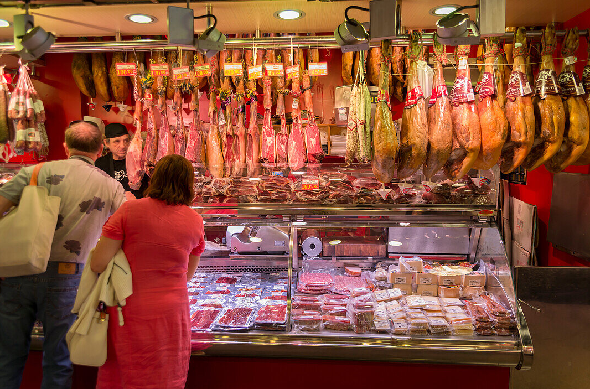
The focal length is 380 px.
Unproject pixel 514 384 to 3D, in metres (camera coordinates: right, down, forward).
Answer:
(1.56, 1.35, 2.68)

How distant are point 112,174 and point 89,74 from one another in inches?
45.8

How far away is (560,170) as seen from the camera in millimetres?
3041

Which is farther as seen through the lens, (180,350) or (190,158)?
(190,158)

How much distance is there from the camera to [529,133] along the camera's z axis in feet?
9.09

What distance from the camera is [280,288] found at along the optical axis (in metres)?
3.27

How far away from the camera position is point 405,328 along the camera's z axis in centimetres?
267

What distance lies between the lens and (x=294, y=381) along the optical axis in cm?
271

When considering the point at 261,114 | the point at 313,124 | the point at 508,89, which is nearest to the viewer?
the point at 508,89

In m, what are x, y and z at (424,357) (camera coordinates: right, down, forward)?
(0.88, 1.11, 2.56)

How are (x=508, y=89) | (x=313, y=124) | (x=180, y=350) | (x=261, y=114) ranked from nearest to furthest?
1. (x=180, y=350)
2. (x=508, y=89)
3. (x=313, y=124)
4. (x=261, y=114)

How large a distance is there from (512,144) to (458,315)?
1.34 meters

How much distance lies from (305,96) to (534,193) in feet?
9.26

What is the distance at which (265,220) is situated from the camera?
3.12 m

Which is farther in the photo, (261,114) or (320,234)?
(261,114)

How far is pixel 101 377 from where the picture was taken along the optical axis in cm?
239

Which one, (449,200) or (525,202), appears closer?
(449,200)

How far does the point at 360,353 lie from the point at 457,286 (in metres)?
1.09

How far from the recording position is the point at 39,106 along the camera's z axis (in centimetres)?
377

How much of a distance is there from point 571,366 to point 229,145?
3234 millimetres

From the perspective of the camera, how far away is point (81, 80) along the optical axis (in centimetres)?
426

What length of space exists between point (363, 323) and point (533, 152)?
1.88 metres

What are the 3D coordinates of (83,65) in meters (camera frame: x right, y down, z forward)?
(-2.37, -1.45, 4.24)
